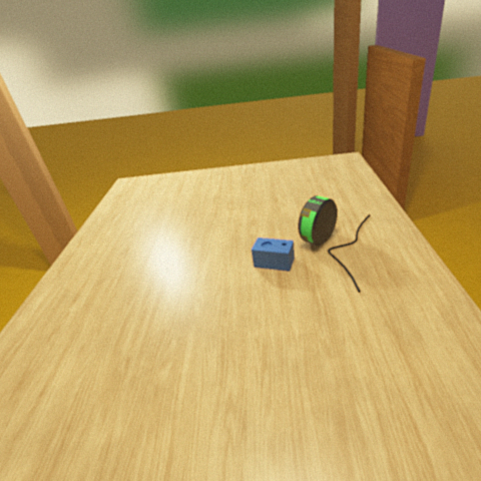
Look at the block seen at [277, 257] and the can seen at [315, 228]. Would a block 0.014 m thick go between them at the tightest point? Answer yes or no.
Yes

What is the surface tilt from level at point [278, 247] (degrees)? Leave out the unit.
1

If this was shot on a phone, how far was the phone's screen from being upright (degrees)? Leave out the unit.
33

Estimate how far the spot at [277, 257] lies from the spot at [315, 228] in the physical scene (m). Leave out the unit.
0.079

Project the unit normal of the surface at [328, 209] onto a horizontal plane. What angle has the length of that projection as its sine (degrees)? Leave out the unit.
89

